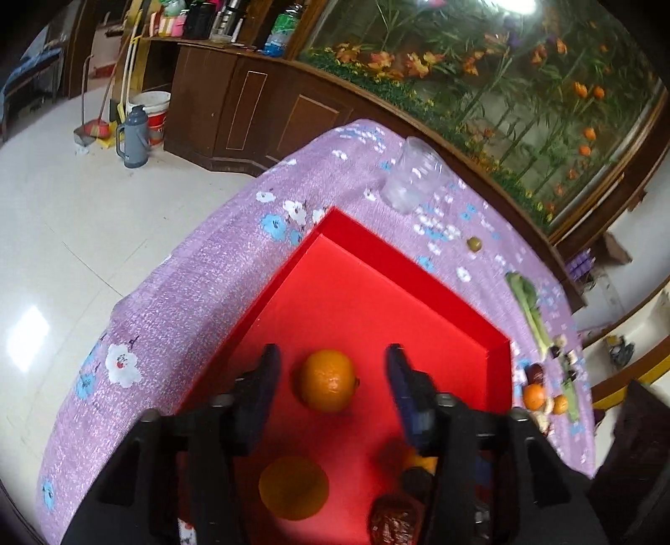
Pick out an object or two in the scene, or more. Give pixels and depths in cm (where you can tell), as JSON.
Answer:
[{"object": "purple floral cloth", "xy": [180, 285], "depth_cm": 14.4}, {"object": "grey thermos jug", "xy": [133, 136]}]

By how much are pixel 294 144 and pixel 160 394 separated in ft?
4.572

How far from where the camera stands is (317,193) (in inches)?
10.15

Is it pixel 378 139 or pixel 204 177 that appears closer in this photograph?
pixel 378 139

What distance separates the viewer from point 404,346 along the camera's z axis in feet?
0.664

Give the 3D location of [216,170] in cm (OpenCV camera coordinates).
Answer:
(-68.6, -65.2, 129.2)

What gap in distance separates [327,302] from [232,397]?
0.402 ft

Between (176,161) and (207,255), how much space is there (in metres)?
1.513

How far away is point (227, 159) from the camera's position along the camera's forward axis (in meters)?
1.272

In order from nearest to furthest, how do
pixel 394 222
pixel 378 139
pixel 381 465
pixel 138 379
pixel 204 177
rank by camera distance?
pixel 138 379
pixel 381 465
pixel 394 222
pixel 378 139
pixel 204 177

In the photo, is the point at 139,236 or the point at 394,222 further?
the point at 139,236

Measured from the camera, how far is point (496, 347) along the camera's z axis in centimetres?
24.0

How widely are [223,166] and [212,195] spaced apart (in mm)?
241

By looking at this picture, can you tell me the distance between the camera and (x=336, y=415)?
146 millimetres

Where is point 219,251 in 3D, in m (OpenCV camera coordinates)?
(-0.082, -0.022, 0.171)

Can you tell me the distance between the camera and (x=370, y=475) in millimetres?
129

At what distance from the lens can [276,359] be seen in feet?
0.358

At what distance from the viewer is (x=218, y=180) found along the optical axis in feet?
4.127
